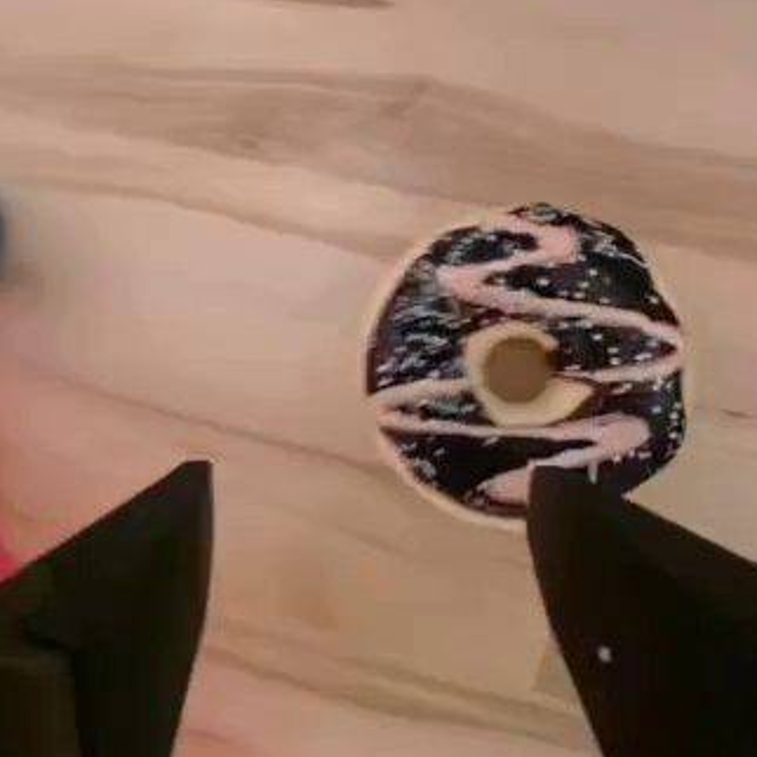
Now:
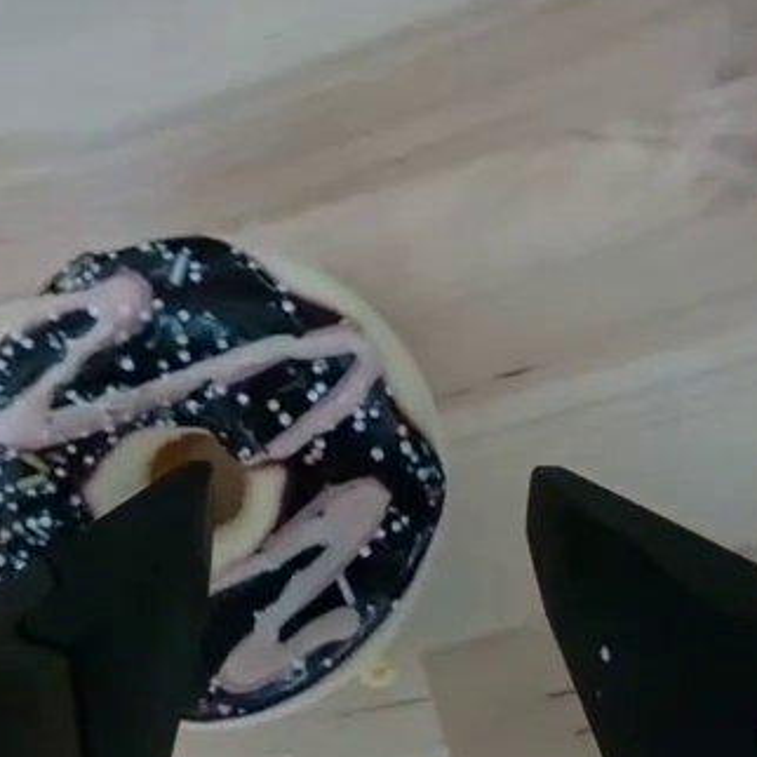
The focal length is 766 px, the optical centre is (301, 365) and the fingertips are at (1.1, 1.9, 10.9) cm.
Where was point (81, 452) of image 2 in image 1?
[483, 315]
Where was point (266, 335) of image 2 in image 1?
[633, 308]
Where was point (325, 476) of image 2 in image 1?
[620, 405]
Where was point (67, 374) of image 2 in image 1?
[503, 268]
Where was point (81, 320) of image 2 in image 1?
[529, 242]
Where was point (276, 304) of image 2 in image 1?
[647, 295]
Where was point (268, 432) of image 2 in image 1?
[599, 363]
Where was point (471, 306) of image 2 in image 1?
[736, 357]
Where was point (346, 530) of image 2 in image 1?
[614, 441]
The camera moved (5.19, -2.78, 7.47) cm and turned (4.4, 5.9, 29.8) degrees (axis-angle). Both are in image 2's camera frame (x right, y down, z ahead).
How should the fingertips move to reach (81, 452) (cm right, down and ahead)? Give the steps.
Match in image 1: (483, 315)
Lens distortion: small
Without the rotation = (483, 315) rotated by (-4.4, -5.9, -29.8) degrees = (371, 310)
Disparity in x = 371 - 81 = 290 px
Pixels from centre = 371 - 301 = 70 px
Depth = (focal length × move right - pixels from centre × move ahead) / disparity = (766 × 5.19 - 70 × 7.47) / 290 = (3975.54 - 522.9) / 290 = 3452.64 / 290 = 11.9 cm
Right of the camera = (x - centre x) × depth / focal length = (81 - 301) × 11.9 / 766 = -3.4 cm
Down from the camera = (y - centre y) × depth / focal length = (452 - 365) × 11.9 / 766 = 1.4 cm
Offset = (right, down, depth) - fingertips = (-3.4, 1.4, 11.9) - (1.1, 1.9, 10.9) = (-4.5, -0.5, 1.0) cm
If I closed now, would that point be between the fingertips? maybe
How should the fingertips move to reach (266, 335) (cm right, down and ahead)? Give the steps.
Match in image 1: (633, 308)
Lens distortion: small
Without the rotation = (633, 308) rotated by (-4.4, -5.9, -29.8) degrees = (490, 235)
Disparity in x = 490 - 266 = 224 px
Pixels from centre = 490 - 301 = 189 px
Depth = (focal length × move right - pixels from centre × move ahead) / disparity = (766 × 5.19 - 189 × 7.47) / 224 = (3975.54 - 1411.83) / 224 = 2563.71 / 224 = 11.4 cm
Right of the camera = (x - centre x) × depth / focal length = (266 - 301) × 11.4 / 766 = -0.5 cm
Down from the camera = (y - centre y) × depth / focal length = (335 - 365) × 11.4 / 766 = -0.4 cm
Offset = (right, down, depth) - fingertips = (-0.5, -0.4, 11.4) - (1.1, 1.9, 10.9) = (-1.6, -2.3, 0.5) cm
If I closed now, would that point be between the fingertips? no
